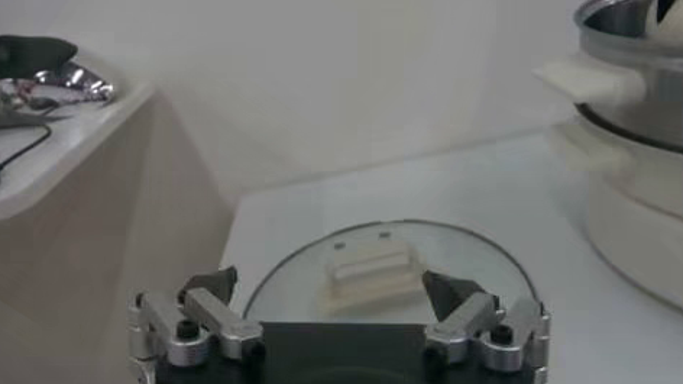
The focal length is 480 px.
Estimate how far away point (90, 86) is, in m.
0.624
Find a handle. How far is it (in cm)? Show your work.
Position in the image: (595, 81)
Endpoints: (543, 67), (641, 98)
Span in pixels = √((641 - 543)² + (98 - 67)²) = 103 px
Physical span ≈ 7.9 cm
Distance = focal length · physical span / span in pixels = 480 · 7.9 / 103 = 36.8 cm
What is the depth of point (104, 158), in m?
0.740
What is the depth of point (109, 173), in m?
0.751
